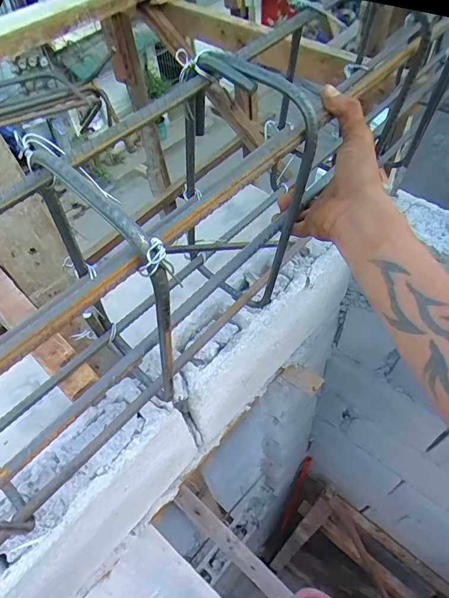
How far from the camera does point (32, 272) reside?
2.195 ft

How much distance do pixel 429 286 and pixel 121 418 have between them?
0.336 meters

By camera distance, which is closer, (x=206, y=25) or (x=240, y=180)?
(x=240, y=180)

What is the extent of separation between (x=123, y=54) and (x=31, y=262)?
4.353 feet

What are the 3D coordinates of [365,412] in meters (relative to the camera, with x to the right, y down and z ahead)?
(0.400, 0.320, 1.162)

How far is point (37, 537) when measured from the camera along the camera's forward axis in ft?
1.412

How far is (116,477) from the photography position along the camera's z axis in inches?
18.37

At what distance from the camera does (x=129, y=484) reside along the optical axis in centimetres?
51.4

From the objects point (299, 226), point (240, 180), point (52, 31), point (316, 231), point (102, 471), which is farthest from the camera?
point (52, 31)

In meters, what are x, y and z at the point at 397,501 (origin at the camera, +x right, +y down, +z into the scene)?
(0.597, 0.700, 1.415)

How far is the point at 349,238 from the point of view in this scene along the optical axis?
1.107ft

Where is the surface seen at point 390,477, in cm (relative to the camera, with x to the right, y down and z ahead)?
(54.0, 58.2, 133.4)

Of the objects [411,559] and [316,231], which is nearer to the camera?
[316,231]

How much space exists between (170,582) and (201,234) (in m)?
1.204

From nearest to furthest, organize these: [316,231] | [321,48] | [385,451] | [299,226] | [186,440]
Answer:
[316,231] < [299,226] < [186,440] < [321,48] < [385,451]

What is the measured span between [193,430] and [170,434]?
0.093m

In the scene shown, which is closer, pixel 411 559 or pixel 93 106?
pixel 93 106

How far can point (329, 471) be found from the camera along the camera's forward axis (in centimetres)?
168.2

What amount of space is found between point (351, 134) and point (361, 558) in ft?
6.191

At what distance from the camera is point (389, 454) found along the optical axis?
4.044 feet

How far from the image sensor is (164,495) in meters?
0.650

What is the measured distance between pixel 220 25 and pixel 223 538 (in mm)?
1428

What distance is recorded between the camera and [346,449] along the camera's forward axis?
1.406 meters
